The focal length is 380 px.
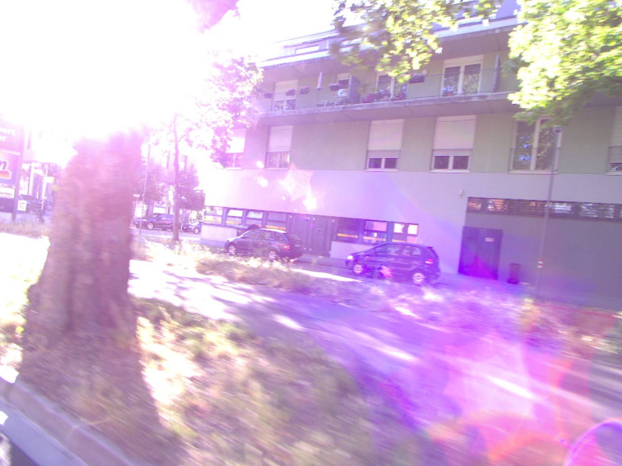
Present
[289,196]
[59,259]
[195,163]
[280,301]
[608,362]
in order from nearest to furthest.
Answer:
1. [59,259]
2. [608,362]
3. [280,301]
4. [289,196]
5. [195,163]

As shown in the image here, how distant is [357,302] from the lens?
7.10 m

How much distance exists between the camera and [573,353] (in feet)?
16.5

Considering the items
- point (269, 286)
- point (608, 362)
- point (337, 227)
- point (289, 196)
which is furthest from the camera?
point (289, 196)

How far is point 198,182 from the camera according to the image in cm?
4478

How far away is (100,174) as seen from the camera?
151 inches

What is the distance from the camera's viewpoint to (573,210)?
53.5 feet

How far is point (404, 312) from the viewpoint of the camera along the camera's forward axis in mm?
6680

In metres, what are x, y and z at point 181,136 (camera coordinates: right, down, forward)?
(-8.24, -5.94, 25.08)

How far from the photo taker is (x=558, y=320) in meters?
6.16

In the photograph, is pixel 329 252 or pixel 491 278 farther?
pixel 329 252

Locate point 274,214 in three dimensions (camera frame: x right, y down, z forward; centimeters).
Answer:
(-238, -119, 2558)

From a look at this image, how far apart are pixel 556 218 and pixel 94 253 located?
18261 millimetres

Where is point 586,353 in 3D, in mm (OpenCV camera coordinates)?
(3770, 1593, 5028)

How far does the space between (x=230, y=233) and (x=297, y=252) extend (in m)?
10.9

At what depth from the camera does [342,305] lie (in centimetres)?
700

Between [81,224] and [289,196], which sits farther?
[289,196]

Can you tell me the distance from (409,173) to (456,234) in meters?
4.07

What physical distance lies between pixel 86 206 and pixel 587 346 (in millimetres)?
6352

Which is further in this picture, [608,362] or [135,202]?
[608,362]

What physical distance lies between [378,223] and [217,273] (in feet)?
44.6

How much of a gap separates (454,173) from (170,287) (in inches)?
636

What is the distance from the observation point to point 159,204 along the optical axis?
48807mm
